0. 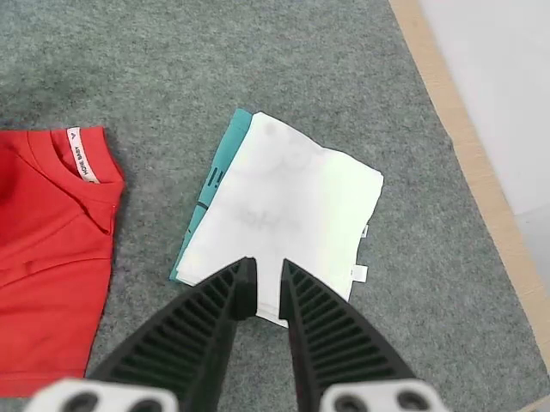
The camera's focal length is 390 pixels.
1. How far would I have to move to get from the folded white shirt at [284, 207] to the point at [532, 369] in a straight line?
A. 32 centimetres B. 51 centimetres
A. 32 centimetres
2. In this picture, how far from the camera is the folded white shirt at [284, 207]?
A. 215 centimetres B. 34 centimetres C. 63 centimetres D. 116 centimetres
B. 34 centimetres
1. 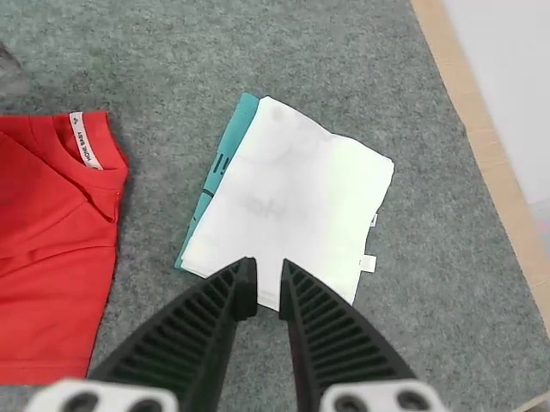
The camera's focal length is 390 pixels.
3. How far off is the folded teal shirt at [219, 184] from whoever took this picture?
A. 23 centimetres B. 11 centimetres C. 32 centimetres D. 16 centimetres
C. 32 centimetres
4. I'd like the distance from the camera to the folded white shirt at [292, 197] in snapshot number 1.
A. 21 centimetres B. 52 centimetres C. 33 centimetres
C. 33 centimetres
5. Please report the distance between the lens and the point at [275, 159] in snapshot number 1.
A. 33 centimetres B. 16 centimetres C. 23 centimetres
A. 33 centimetres
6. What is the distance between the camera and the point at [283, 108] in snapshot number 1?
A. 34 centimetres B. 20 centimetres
A. 34 centimetres
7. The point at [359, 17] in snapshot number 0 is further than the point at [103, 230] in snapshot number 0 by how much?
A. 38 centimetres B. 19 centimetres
B. 19 centimetres
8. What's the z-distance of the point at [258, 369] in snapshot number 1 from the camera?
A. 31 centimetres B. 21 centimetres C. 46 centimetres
A. 31 centimetres
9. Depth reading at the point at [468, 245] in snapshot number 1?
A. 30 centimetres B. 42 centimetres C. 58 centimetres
B. 42 centimetres
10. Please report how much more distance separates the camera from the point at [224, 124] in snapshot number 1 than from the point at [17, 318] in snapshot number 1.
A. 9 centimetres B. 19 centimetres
A. 9 centimetres
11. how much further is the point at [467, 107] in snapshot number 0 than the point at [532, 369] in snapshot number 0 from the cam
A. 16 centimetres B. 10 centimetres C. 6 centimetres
B. 10 centimetres
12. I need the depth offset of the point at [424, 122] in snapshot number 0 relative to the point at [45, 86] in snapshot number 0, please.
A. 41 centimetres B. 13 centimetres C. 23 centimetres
B. 13 centimetres
